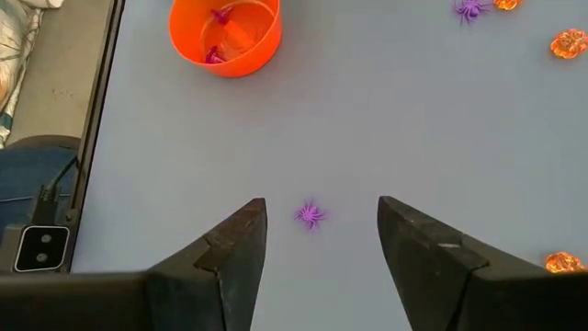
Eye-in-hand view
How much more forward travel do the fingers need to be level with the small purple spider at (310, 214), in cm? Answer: About 14.4 centimetres.
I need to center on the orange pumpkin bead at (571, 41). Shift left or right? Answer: Right.
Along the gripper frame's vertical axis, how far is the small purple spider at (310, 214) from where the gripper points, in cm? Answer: Down by 8.4 centimetres.
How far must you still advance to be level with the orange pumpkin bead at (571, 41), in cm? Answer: About 17.0 centimetres.
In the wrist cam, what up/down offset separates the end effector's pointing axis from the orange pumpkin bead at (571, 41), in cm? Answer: Up by 6.5 centimetres.
